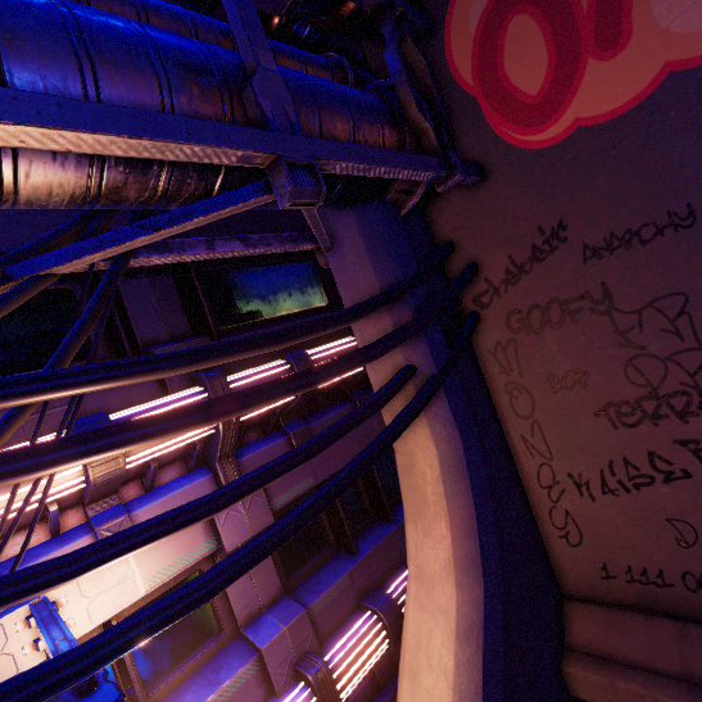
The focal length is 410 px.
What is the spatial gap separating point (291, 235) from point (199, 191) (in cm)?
211

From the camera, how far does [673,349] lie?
15.2 feet

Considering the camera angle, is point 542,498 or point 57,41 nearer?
point 57,41

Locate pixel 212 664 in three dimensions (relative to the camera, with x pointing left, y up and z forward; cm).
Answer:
(204, -463, 617)

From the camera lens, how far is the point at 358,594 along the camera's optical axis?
761cm

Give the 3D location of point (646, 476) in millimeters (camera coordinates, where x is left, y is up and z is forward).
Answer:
(-3718, -1578, 5149)

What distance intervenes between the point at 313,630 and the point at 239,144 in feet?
23.4

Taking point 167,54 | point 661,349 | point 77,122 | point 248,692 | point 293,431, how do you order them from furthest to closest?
point 293,431 → point 248,692 → point 661,349 → point 167,54 → point 77,122

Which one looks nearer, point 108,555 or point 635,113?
point 108,555

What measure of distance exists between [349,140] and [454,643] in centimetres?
559

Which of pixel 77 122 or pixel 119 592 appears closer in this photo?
pixel 77 122

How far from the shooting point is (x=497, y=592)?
492cm

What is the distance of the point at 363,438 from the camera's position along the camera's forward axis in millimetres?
8580

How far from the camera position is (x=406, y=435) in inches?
215

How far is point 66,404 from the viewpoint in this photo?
5355 millimetres

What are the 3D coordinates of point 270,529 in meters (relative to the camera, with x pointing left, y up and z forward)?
(0.63, -1.40, 3.26)

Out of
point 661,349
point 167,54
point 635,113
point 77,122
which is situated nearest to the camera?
point 77,122

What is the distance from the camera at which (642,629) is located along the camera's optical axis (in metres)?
5.51

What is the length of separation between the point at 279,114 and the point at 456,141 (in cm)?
342

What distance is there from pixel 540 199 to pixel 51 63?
16.4ft

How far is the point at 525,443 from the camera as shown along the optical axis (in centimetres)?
615

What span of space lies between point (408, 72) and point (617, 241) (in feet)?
12.5

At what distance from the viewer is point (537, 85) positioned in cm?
488
